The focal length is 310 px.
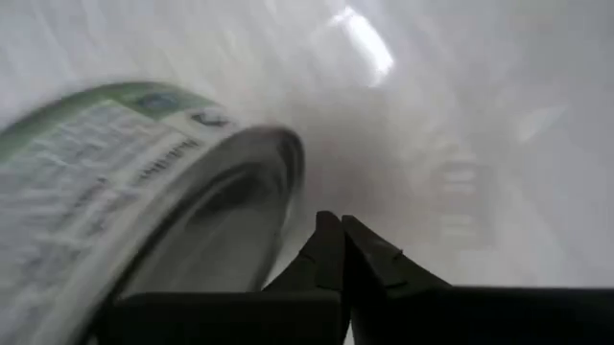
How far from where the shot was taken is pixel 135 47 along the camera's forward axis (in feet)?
0.380

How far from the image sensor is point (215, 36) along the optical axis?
4.44 inches

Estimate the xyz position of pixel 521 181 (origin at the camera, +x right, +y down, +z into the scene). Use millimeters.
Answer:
(71, 2, 104)

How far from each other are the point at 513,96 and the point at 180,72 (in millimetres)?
120

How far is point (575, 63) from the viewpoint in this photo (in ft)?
0.341

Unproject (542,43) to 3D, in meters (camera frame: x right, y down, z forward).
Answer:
(0.078, -0.044, 0.104)

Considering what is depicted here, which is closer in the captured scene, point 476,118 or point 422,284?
point 422,284

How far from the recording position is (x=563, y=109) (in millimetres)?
106

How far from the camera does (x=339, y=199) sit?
0.119 meters

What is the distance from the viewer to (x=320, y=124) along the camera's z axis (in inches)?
4.51

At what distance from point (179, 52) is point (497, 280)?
0.464 ft

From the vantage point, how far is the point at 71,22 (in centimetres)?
11.6

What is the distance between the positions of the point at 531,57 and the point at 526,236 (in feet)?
0.201

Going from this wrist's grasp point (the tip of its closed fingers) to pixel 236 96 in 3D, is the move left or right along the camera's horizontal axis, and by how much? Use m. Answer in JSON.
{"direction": "left", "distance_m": 0.039}

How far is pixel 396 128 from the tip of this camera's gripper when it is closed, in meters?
0.040

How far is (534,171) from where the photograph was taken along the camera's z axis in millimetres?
108

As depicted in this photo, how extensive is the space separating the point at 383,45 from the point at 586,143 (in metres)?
0.079

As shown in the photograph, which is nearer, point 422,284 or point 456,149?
point 422,284

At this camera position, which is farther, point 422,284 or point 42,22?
point 42,22

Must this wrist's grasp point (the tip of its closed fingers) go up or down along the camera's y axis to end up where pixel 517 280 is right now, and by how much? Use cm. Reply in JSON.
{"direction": "down", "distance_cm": 1.9}

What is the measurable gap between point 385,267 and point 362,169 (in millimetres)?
53

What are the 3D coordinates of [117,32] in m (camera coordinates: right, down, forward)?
(-0.073, -0.053, 0.115)

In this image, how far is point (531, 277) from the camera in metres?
0.108

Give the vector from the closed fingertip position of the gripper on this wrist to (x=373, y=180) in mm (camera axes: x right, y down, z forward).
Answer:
(12, -16, 7)

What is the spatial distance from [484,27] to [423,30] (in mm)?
20
